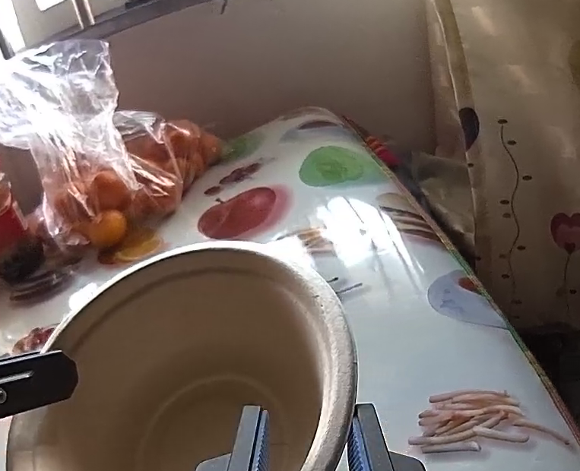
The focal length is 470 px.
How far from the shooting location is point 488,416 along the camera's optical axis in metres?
0.21

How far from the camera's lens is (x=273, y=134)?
592 millimetres

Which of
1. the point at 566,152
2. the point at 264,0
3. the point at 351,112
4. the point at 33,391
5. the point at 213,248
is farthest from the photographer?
the point at 351,112

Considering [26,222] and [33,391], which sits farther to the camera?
[26,222]

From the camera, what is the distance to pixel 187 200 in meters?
0.52

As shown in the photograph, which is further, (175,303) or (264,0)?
(264,0)

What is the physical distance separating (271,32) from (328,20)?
0.08 m

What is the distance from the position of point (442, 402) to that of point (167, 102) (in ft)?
1.87

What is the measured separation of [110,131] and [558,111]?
0.46 m

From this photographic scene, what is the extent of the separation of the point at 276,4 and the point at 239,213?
34.4cm

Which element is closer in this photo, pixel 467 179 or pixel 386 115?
pixel 467 179

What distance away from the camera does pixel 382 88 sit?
679 millimetres

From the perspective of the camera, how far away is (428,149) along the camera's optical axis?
2.420 feet

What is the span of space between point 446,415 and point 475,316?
0.245ft

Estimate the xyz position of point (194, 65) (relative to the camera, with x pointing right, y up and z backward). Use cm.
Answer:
(-13.5, 24.5, -63.2)

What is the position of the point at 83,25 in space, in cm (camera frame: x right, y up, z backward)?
(-30.3, 32.2, -60.2)

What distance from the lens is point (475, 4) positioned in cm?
39.2

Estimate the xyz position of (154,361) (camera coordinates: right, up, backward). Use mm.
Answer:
(-57, -52, -186)

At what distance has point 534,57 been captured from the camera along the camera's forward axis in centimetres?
37.7

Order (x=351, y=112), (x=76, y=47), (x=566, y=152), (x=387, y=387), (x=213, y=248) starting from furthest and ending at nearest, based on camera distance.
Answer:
(x=351, y=112) → (x=76, y=47) → (x=566, y=152) → (x=387, y=387) → (x=213, y=248)

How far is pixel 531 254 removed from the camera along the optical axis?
17.46 inches

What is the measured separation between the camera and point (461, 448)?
0.651 ft

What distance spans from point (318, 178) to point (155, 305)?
0.29 metres
